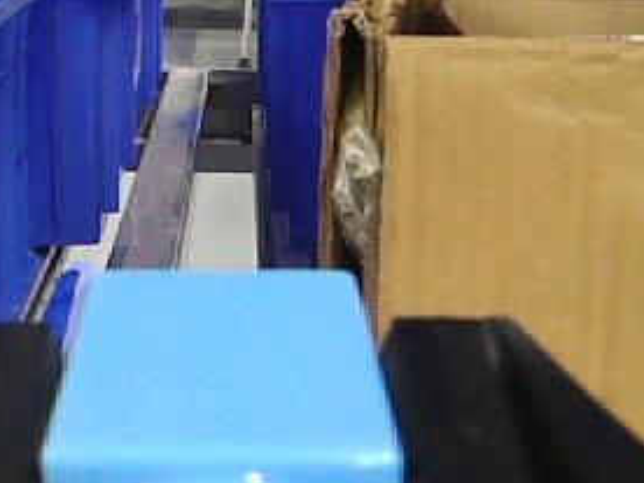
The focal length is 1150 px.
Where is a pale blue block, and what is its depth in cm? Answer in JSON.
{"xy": [215, 374], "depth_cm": 10.0}
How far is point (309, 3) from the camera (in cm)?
64.6
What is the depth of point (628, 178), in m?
0.328
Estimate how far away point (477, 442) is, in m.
0.093
